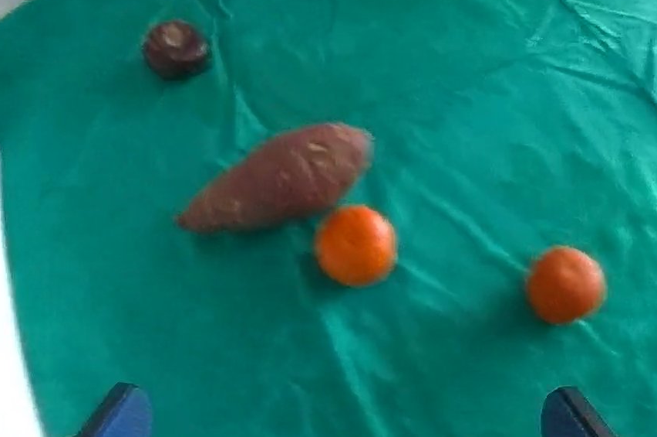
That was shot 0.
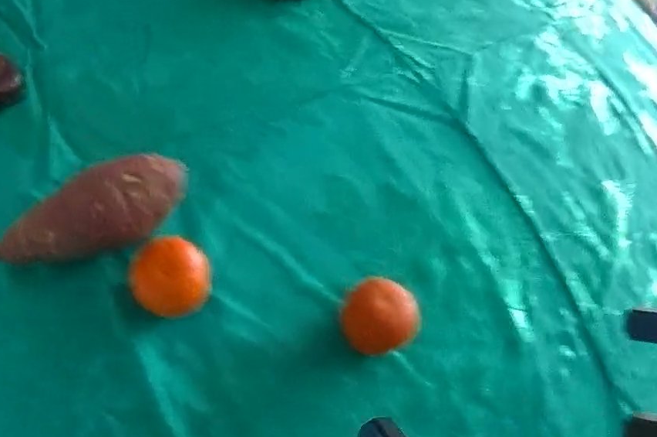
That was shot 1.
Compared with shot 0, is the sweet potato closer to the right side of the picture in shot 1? No
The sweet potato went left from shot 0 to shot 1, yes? Yes
